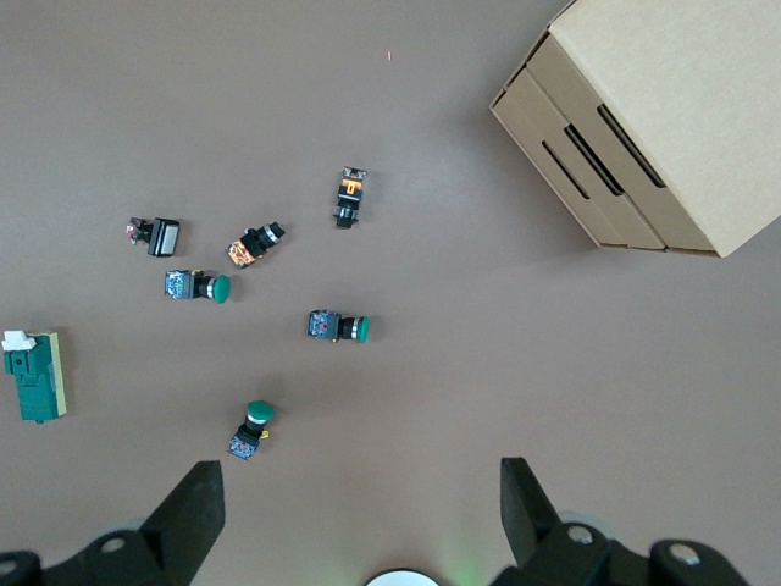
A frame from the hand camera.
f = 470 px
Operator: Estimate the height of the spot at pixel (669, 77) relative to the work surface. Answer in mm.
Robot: 254
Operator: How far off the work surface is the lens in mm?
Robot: 651
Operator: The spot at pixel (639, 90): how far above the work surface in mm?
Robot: 253
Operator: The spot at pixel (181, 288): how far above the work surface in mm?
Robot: 30
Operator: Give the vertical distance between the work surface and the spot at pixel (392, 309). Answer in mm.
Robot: 0
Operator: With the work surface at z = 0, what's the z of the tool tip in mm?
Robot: 498
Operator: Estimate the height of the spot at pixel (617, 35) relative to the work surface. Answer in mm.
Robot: 253
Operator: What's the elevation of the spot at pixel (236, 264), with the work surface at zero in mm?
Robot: 23
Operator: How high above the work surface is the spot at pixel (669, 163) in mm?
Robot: 254
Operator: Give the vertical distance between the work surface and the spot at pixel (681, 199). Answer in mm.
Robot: 253
